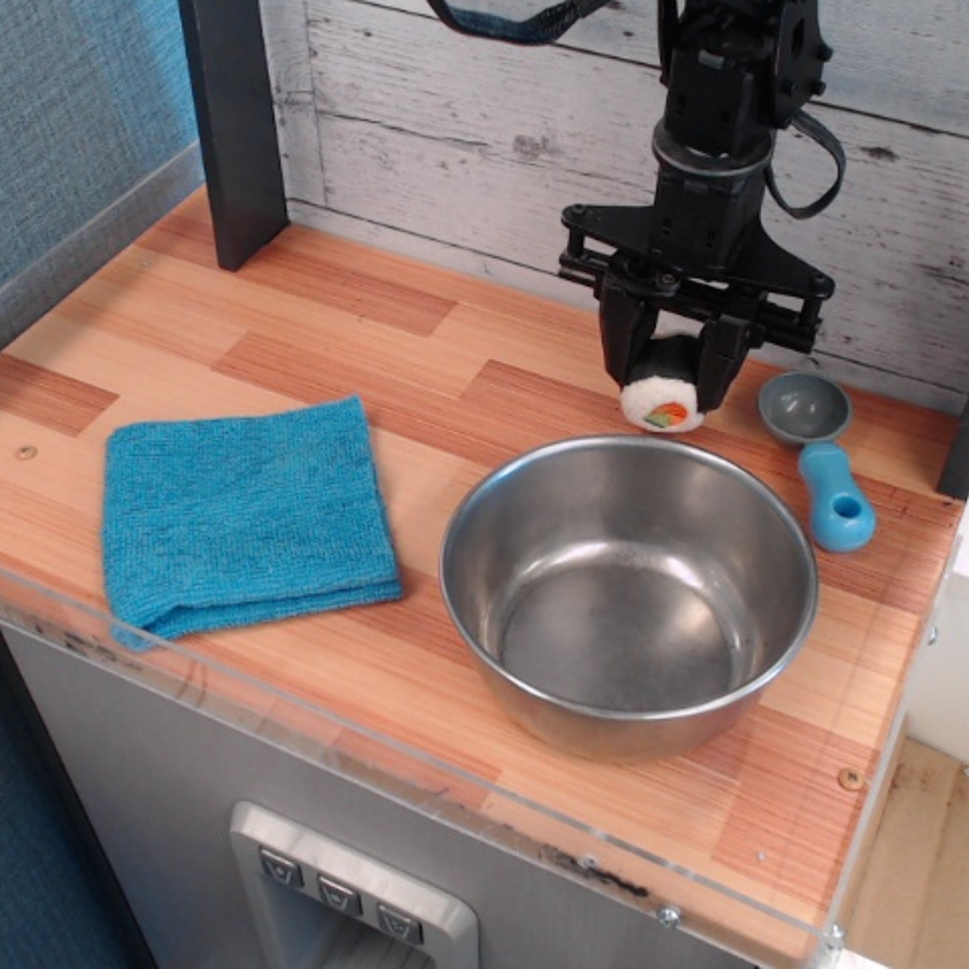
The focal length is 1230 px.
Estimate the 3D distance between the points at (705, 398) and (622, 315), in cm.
4.7
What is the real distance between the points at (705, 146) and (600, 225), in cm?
6.2
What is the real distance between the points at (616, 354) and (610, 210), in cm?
5.5
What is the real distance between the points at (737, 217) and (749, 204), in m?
0.02
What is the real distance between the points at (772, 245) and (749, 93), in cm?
7.7
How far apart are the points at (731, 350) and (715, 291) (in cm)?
2.4
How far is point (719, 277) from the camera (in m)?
0.43
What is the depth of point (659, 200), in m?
0.42
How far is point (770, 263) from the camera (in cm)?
44.0
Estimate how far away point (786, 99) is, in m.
0.39
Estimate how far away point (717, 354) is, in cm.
45.5
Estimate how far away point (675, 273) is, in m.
0.44
